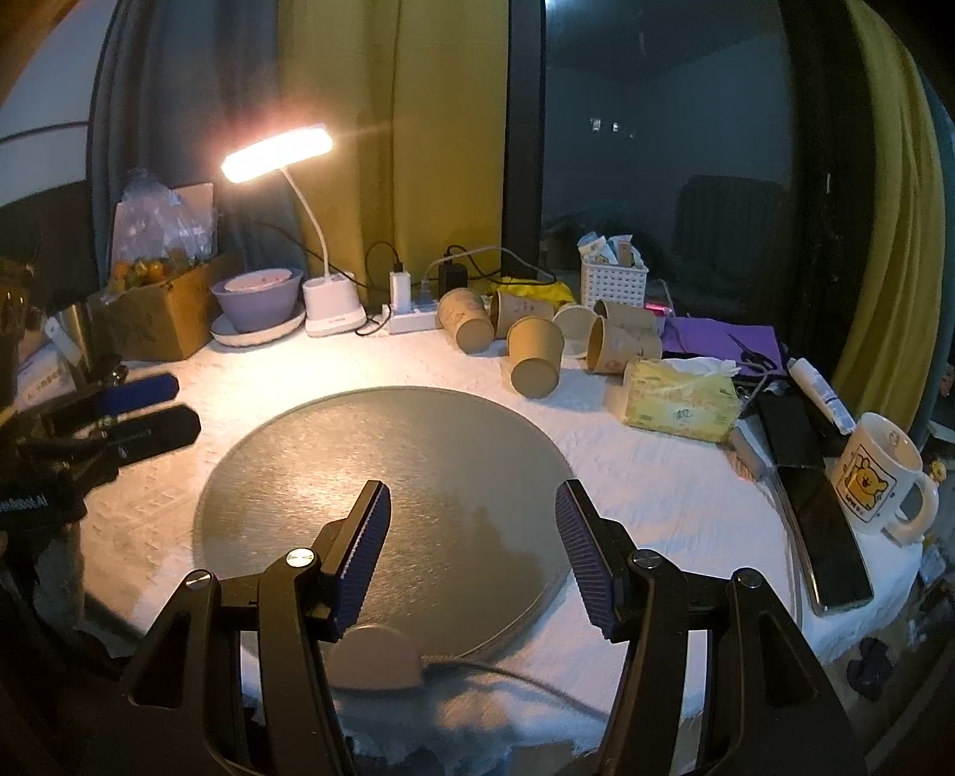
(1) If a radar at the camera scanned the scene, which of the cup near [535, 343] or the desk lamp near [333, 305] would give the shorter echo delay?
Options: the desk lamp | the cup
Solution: the cup
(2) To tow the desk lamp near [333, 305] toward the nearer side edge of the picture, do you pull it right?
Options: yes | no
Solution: no
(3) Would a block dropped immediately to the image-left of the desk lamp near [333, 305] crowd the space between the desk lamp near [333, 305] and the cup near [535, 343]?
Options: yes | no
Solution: no
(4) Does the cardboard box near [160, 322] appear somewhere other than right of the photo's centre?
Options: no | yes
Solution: yes
